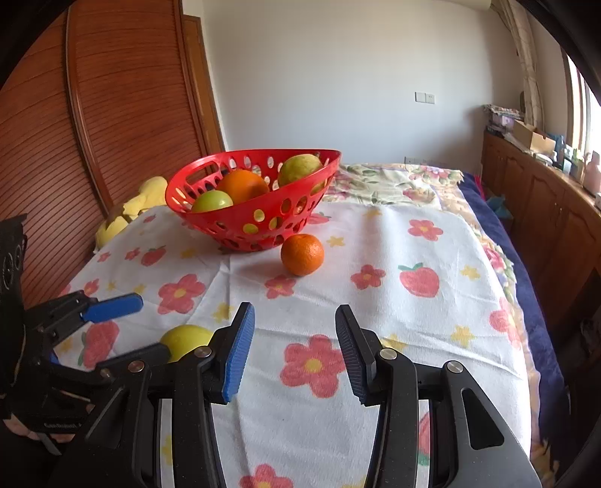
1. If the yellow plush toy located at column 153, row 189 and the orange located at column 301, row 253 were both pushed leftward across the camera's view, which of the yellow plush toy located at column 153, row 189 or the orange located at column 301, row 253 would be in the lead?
the yellow plush toy
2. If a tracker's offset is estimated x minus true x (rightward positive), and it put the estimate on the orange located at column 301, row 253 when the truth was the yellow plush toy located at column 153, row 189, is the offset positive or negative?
positive
